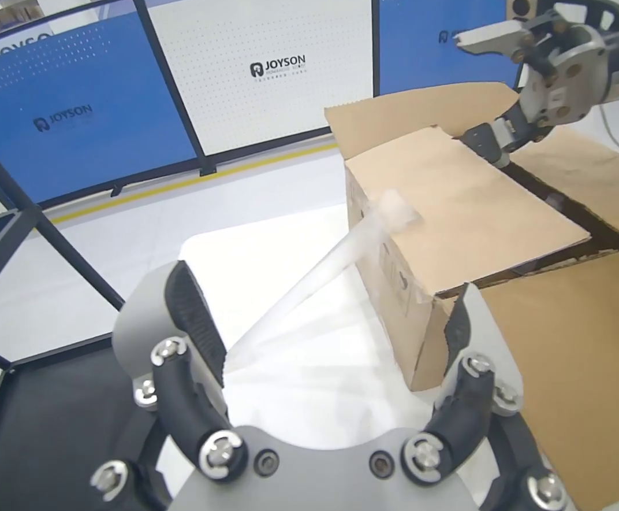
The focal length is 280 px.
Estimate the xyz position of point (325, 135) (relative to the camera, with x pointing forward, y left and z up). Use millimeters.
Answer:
(2349, -135, 1004)

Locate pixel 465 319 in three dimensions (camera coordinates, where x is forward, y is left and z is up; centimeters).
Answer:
(10.0, -5.9, -2.4)

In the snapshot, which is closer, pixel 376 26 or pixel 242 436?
pixel 242 436

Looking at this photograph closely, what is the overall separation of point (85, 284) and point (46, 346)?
38.3cm

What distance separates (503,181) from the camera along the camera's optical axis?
0.244 m

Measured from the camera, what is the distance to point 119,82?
1.792 metres

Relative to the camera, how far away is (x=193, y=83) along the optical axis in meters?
1.916

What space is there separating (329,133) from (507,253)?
2.390m

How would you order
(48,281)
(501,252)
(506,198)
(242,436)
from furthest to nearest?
(48,281), (506,198), (501,252), (242,436)

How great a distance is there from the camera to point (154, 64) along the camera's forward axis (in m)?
1.788

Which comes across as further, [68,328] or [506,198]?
[68,328]

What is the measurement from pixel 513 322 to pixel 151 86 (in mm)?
2366

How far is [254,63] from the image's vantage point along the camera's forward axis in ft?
6.354

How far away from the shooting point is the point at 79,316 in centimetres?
130.8

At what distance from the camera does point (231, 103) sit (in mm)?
2052

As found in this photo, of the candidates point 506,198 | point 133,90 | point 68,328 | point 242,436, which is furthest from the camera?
point 133,90

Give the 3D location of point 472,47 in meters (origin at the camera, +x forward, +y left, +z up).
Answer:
(0.194, -0.118, 0.152)

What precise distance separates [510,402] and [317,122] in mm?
2463

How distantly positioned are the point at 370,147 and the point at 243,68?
6.658 ft

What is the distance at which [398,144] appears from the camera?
0.343 meters

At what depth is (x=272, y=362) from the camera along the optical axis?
1.105 feet
